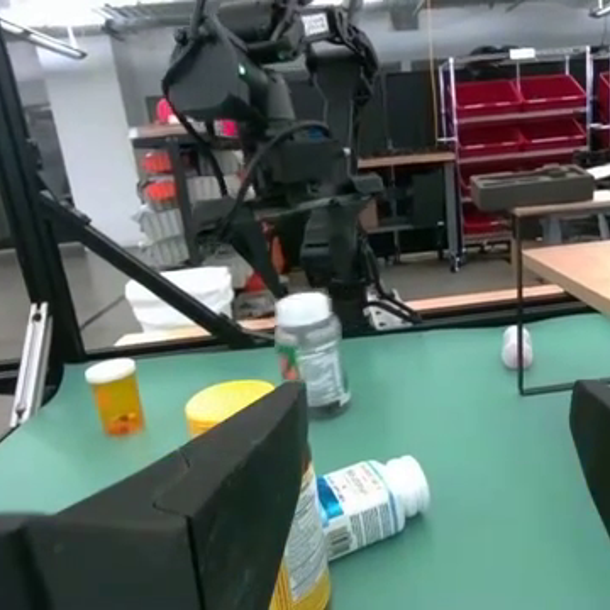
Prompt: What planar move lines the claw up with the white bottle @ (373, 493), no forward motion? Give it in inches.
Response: left: 0.7; down: 7.2

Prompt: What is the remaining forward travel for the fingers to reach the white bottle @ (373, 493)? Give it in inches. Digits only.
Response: 7.6

